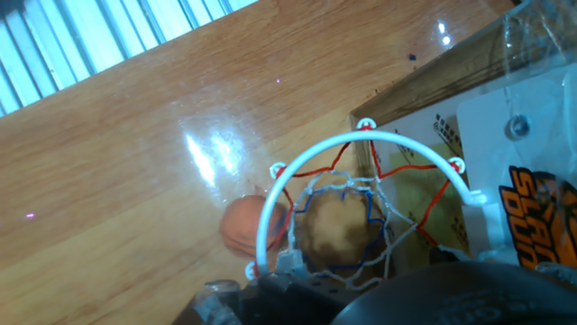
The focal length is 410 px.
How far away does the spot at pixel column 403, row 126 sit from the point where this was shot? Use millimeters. 386
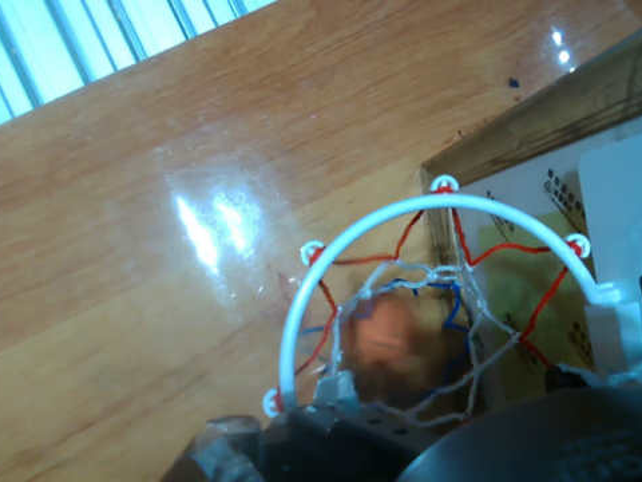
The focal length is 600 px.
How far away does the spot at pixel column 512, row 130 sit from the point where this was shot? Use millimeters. 343
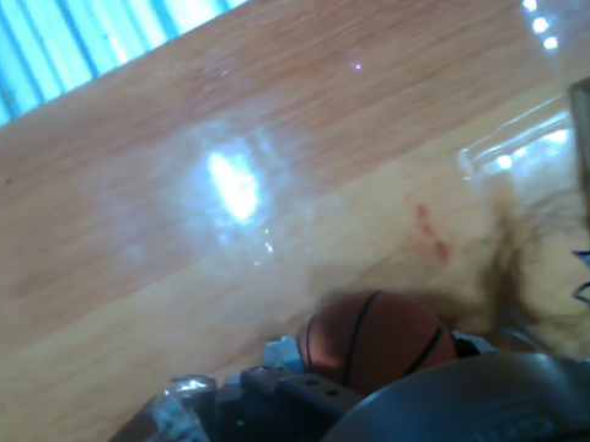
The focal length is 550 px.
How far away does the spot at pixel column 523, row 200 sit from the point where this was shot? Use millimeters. 449
